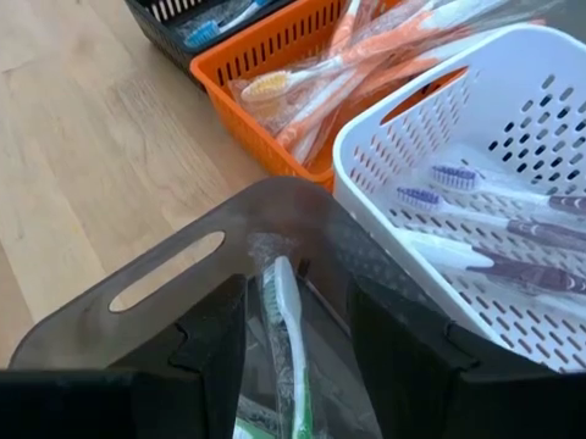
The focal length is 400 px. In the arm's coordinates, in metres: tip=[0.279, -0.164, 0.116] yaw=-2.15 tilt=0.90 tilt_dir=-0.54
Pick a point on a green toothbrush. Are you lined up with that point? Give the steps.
Green toothbrush: at (282, 320)
Where the gripper would land if lowered straight down: (286, 359)
Offset right in the picture ≈ -0.002 m
Offset up in the picture ≈ 0.018 m
Picture right, in the arm's axes = (cos(yaw), sin(yaw)) = (cos(-2.15), sin(-2.15)) = (-0.547, -0.837)
Picture up, in the arm's axes = (-sin(yaw), cos(yaw)) = (0.837, -0.547)
Move = offset right · picture right + offset up · picture up = -0.002 · (-0.547, -0.837) + 0.018 · (0.837, -0.547) = (0.016, -0.008) m
Goal = tip + move = (0.279, -0.164) + (0.016, -0.008) = (0.295, -0.172) m
Distance to move = √(0.016² + (-0.008)²) = 0.018 m
Lined up (within 0.02 m)? 0.018 < 0.02, so yes
